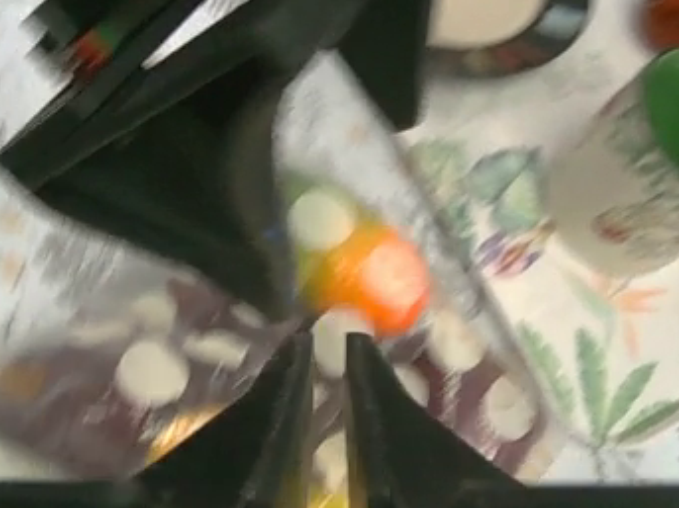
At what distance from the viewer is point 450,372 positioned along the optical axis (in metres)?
0.35

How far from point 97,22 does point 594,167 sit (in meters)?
0.34

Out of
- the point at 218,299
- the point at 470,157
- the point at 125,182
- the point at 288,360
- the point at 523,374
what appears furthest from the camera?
the point at 470,157

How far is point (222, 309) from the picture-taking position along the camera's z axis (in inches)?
13.36

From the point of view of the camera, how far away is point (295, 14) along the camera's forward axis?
11.1 centimetres

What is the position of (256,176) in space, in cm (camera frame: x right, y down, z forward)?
(-1.8, -1.6, 16.6)

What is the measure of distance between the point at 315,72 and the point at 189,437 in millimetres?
443

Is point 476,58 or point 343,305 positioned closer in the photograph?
point 343,305

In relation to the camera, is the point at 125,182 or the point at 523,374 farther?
the point at 523,374

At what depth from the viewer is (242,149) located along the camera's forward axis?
156mm

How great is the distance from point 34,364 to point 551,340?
298 millimetres

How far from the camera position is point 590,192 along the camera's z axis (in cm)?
45.8

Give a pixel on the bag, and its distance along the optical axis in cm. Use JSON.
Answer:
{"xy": [127, 370], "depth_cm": 30.8}

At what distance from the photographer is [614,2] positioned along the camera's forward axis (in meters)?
0.60

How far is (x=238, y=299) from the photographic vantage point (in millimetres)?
208

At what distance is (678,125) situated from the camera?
0.47 meters

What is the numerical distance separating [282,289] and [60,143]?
6.9cm

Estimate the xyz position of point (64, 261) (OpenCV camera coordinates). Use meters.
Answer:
(-0.150, 0.004, 0.424)
